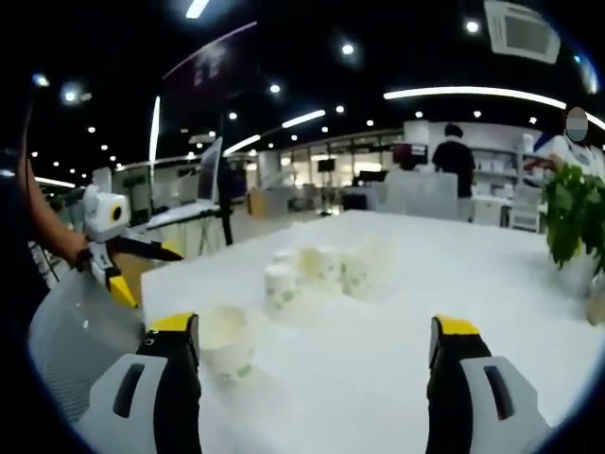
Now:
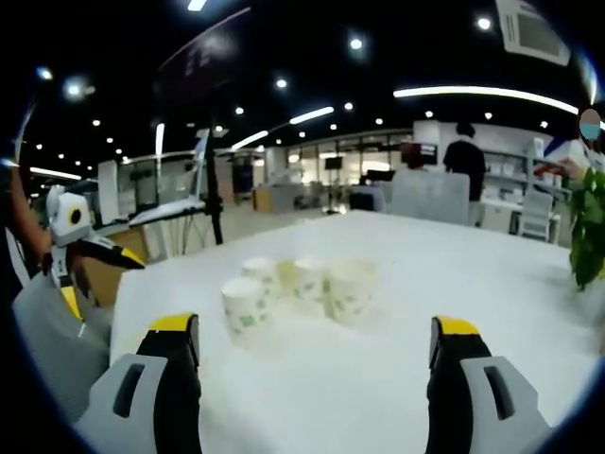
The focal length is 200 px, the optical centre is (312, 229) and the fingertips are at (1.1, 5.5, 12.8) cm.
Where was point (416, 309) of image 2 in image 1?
[414, 301]
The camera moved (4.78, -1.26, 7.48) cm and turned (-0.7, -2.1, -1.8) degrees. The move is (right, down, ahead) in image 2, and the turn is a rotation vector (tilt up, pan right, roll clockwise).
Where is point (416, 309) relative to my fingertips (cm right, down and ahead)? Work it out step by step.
In image 1: (414, 301)
Lens distortion: too large to triangulate
Depth by eye ≈ 28.1 cm
Right of the camera ≈ 17.3 cm
Down from the camera ≈ 13.4 cm
From the fingertips = (right, down, depth) - fingertips = (17.3, 13.4, 28.1) - (1.1, 5.5, 12.8) = (16.2, 7.9, 15.3) cm
If I closed now, would that point be between the fingertips? no
